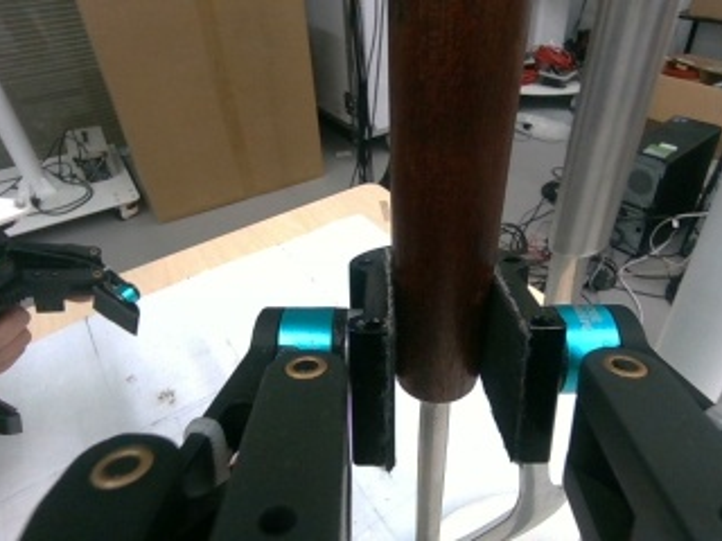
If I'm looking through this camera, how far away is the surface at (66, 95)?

Around 2.33 meters

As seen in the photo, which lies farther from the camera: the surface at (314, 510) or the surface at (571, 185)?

The surface at (571, 185)

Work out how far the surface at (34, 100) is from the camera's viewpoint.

Around 2.28 meters

